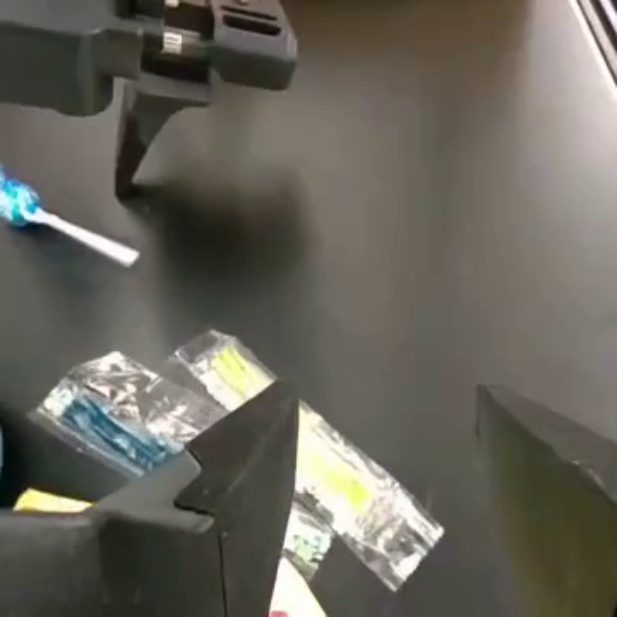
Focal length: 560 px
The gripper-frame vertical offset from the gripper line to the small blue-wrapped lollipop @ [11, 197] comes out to 19 millimetres up.
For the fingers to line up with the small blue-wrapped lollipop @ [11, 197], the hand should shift 161 millimetres left.
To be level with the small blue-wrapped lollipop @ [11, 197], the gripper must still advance 160 millimetres.
